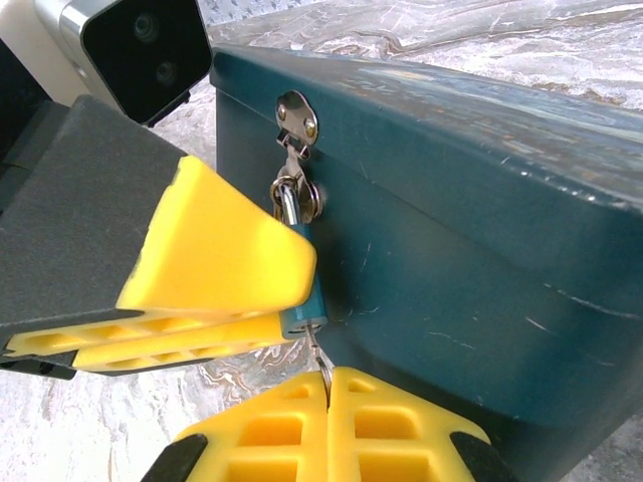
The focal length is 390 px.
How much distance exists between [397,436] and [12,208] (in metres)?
0.09

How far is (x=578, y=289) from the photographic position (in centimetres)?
5.5

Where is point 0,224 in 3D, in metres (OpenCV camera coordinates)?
(-0.064, -0.003, 0.077)

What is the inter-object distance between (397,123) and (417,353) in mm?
51

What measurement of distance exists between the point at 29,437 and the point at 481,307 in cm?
33.3

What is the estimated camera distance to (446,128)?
0.226 ft

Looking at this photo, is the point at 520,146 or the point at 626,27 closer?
the point at 520,146

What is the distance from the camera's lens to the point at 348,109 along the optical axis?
87 mm

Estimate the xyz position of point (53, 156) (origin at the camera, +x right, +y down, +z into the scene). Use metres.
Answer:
(-0.058, -0.018, 0.083)

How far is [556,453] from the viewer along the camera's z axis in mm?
72

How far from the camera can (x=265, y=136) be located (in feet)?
0.42

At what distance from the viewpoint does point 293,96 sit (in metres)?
0.10

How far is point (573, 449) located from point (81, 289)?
0.312 ft

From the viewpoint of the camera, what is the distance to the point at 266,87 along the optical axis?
0.12 meters

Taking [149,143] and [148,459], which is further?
[148,459]

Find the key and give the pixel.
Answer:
(325, 373)

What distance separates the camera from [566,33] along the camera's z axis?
27.5 centimetres

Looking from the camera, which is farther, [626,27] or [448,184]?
[626,27]
